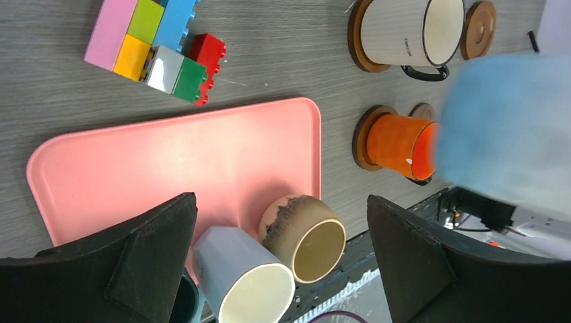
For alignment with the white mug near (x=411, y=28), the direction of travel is right.
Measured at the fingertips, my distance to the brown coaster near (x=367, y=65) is 327 millimetres.
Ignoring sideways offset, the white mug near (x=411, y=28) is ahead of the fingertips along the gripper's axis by 239 millimetres.
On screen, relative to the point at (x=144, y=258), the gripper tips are higher.
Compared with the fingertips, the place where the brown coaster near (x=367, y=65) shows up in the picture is higher.
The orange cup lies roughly 306 millimetres from the fingertips.
